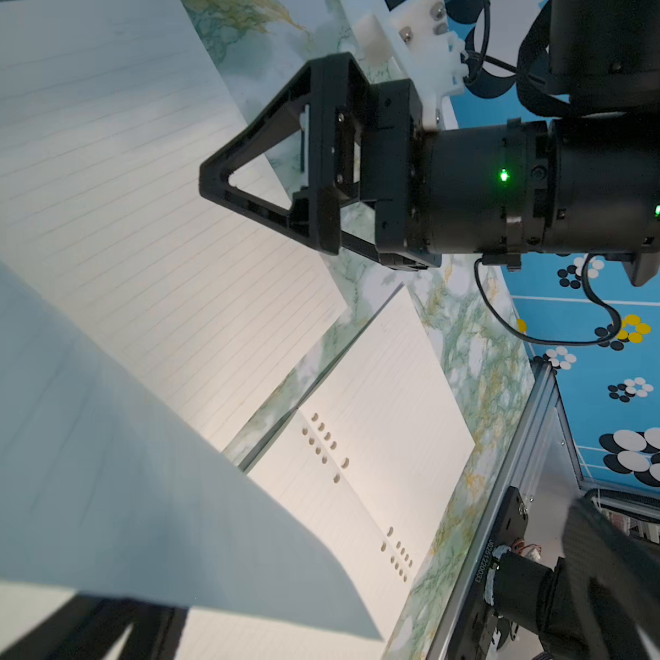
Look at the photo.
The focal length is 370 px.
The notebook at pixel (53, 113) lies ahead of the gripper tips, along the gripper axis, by 12.4 cm.
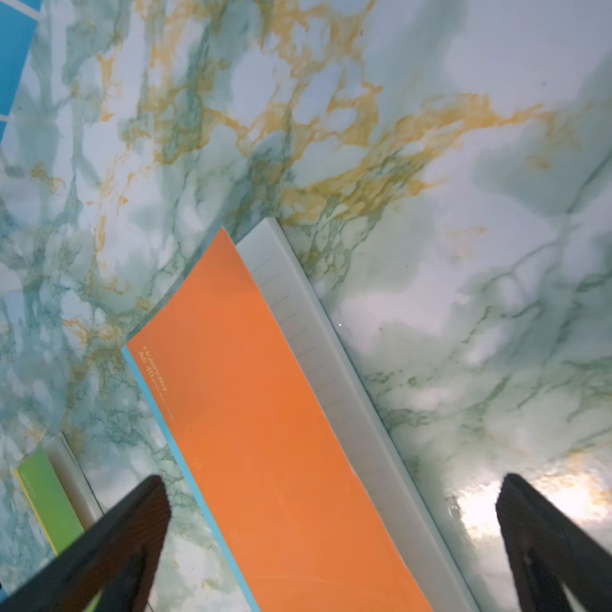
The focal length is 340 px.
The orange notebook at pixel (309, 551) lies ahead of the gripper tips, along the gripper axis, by 4.0 cm.
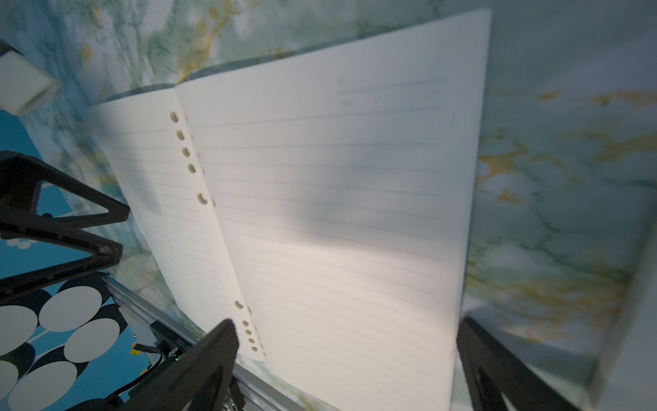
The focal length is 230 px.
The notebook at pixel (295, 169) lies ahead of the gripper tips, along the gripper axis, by 3.7 cm.
